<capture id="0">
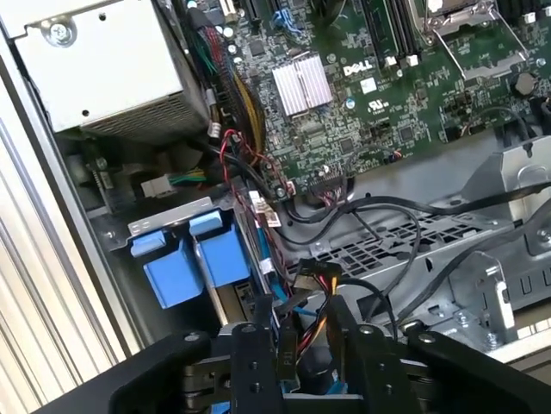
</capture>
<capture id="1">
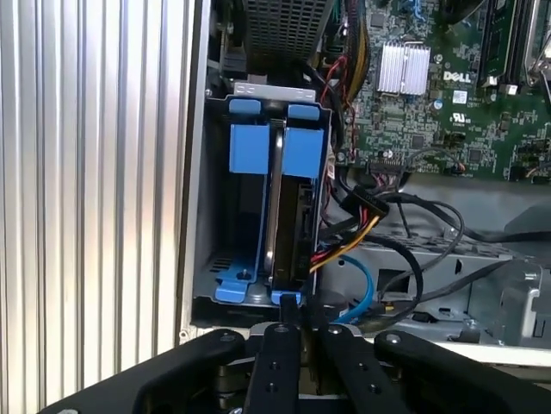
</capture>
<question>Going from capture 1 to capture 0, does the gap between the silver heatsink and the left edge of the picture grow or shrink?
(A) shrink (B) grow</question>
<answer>(A) shrink</answer>
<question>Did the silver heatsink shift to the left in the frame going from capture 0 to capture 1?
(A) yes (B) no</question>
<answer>(B) no</answer>
